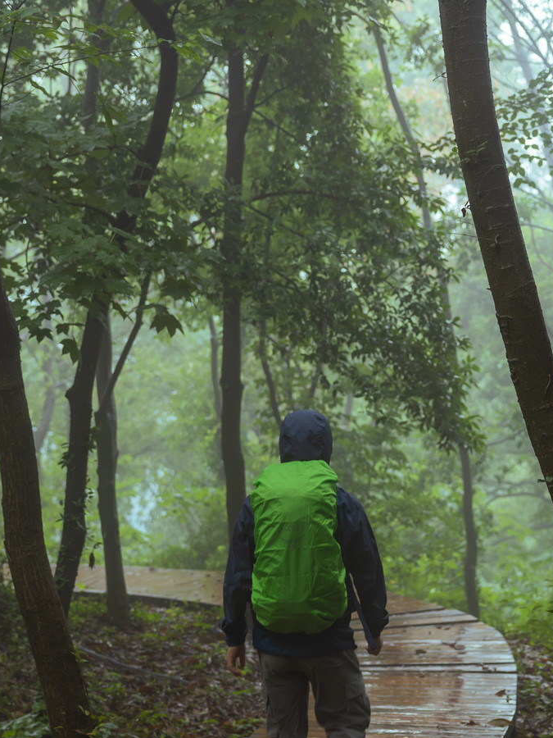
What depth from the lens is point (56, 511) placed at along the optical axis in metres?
22.0

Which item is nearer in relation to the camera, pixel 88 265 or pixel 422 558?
pixel 88 265

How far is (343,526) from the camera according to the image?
13.1ft

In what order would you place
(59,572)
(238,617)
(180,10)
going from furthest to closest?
(180,10), (59,572), (238,617)

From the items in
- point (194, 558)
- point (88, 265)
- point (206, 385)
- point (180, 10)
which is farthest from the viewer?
point (206, 385)

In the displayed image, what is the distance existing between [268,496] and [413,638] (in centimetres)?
494

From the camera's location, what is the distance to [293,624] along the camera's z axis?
150 inches

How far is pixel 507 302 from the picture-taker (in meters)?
3.04

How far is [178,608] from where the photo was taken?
35.3ft

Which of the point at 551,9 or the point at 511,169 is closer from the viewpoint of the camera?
the point at 511,169

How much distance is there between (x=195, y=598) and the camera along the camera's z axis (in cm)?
1100

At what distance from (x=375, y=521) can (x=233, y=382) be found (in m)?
6.11

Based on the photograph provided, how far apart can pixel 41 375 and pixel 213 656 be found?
22.2 metres

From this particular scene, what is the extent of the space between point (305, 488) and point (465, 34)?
2.02m

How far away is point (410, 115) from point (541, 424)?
1162 cm

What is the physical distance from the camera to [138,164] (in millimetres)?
6763

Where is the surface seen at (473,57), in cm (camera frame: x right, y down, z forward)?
(75, -119, 319)

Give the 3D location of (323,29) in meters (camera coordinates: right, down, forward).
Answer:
(0.54, -3.89, 9.65)

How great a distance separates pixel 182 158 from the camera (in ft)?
38.0

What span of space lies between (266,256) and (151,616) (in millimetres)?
4457

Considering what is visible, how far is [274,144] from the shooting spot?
1016cm

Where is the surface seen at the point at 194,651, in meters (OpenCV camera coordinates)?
(-0.82, 2.85, 8.70)

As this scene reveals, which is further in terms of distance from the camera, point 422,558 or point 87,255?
point 422,558
